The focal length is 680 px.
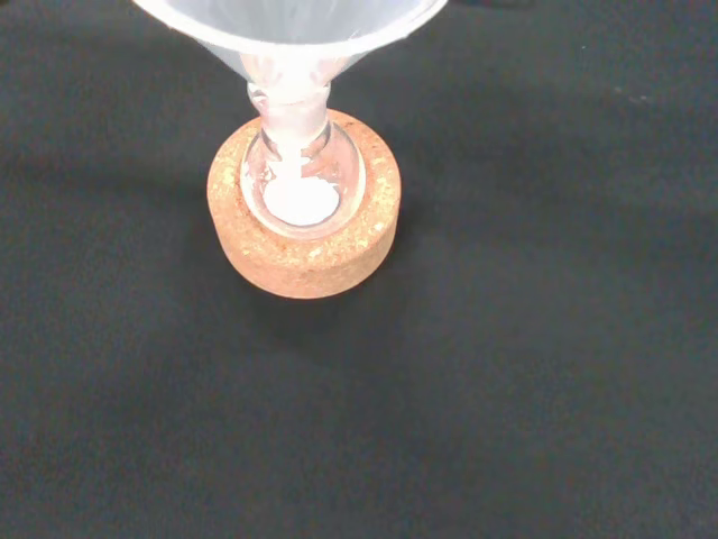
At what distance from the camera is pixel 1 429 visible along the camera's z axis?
26.0 centimetres

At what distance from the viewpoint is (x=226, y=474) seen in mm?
256

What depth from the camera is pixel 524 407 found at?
271 millimetres

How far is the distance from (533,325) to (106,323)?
175mm

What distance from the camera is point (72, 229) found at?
0.298 metres

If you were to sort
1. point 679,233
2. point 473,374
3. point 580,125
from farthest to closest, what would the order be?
point 580,125
point 679,233
point 473,374

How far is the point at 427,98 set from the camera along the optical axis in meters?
0.337

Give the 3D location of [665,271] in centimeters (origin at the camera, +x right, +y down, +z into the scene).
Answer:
(13.2, 0.0, 30.0)

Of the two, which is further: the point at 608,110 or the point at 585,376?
the point at 608,110

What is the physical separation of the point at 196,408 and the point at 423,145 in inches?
6.20

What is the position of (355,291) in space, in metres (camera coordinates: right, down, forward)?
(-0.003, 0.009, 0.290)

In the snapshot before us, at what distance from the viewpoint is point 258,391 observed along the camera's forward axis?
0.270 metres

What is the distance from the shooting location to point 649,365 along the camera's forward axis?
281 mm

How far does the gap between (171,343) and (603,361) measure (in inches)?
6.90

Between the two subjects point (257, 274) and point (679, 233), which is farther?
point (679, 233)

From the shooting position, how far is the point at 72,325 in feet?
0.916

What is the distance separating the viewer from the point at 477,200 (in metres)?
0.312

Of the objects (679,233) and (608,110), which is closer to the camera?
(679,233)

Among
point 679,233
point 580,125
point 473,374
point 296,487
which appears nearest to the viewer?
point 296,487

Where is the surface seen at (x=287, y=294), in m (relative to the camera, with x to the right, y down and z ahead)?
(-0.031, 0.010, 0.286)

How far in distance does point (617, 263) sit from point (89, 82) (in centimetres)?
26.0

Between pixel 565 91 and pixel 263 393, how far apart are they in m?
0.209

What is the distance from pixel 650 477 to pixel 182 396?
18.1cm
